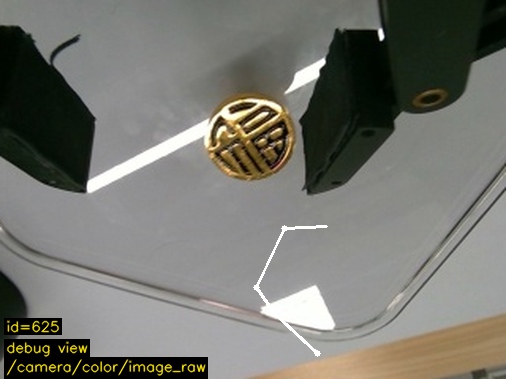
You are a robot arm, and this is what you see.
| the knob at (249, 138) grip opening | 34 millimeters |
